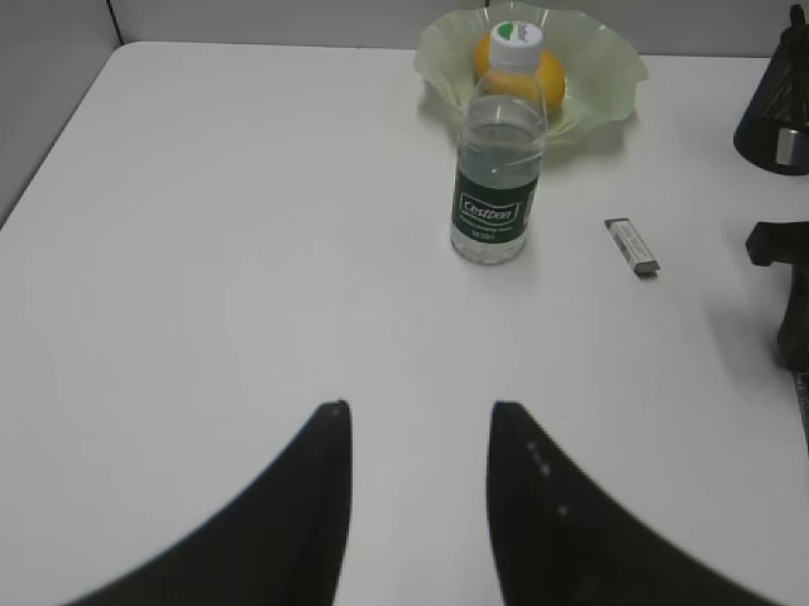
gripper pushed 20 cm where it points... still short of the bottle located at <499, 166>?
yep
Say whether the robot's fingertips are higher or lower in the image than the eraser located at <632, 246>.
lower
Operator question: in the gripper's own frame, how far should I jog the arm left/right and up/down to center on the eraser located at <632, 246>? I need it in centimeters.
right by 17.0; down by 7.1
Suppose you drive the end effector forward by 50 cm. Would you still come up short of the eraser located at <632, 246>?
nope
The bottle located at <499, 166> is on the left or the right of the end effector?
right
